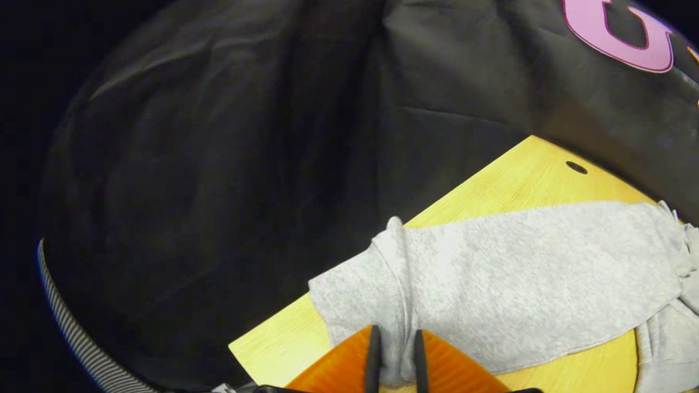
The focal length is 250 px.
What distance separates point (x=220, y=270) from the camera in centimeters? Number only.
38.1
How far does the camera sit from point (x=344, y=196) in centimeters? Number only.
63.3
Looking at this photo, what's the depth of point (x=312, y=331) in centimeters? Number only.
15.2
